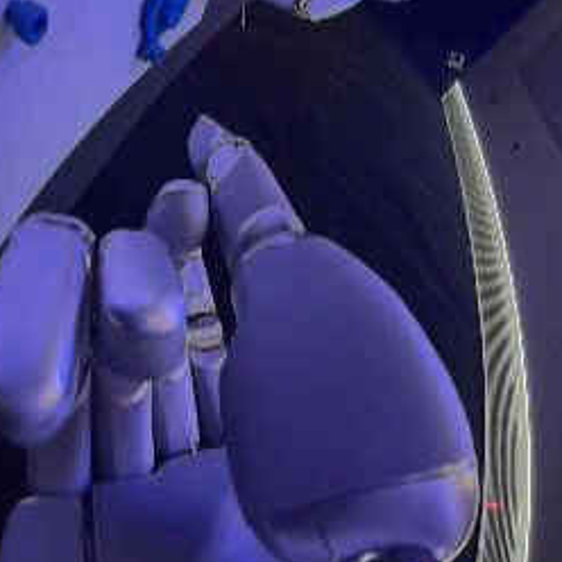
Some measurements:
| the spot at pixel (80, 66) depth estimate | 15.0 cm |
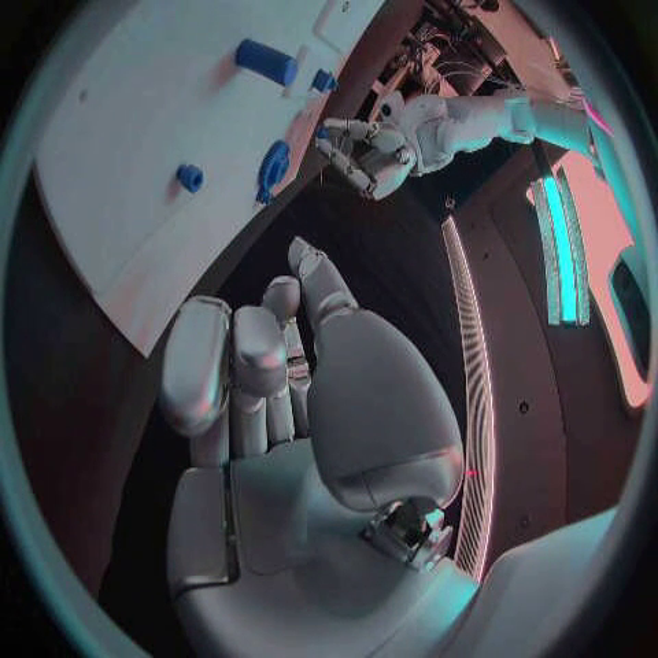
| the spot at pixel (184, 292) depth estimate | 18.1 cm |
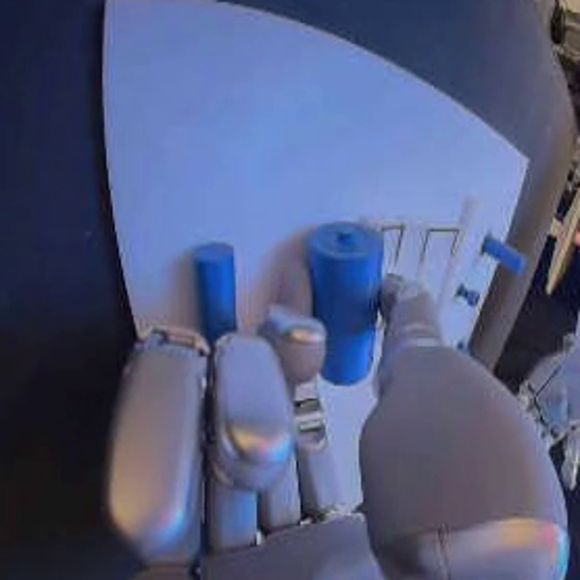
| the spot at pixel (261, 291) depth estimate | 12.6 cm |
